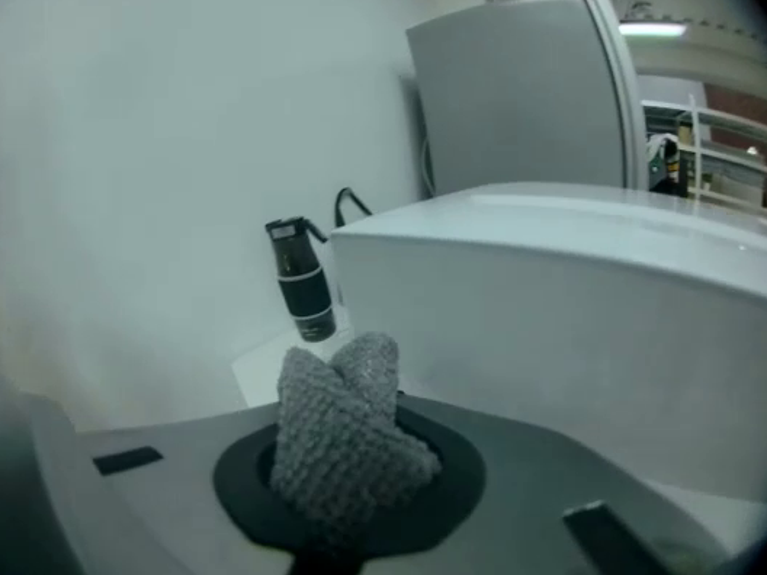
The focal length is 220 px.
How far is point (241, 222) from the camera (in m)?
0.403
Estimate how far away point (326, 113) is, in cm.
47.4
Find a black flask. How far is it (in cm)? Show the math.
Location: (302, 282)
Edges: (291, 218), (321, 340)
Span in pixels = √((321 - 291)² + (340 - 218)²) = 126 px
Real span ≈ 24.2 cm
Distance = focal length × real span / span in pixels = 220 × 24.2 / 126 = 42.3 cm
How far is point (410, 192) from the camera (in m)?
0.701
